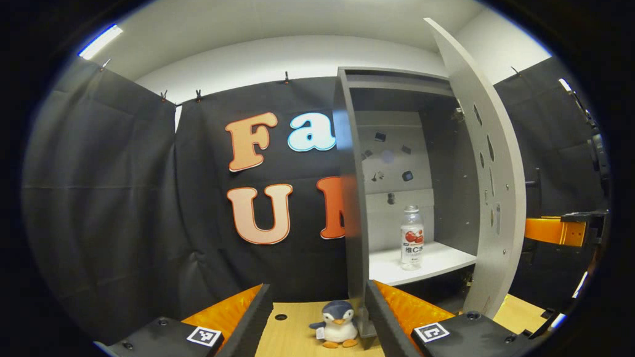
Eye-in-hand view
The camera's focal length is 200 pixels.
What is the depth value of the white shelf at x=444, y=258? approximately 47.1 cm
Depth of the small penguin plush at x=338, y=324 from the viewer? approximately 44.5 cm
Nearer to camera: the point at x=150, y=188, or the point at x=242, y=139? the point at x=150, y=188
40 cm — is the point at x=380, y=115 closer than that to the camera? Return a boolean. false
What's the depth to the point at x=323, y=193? approximately 90.2 cm
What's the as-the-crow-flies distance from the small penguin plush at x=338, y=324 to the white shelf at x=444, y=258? approximately 40.8 cm
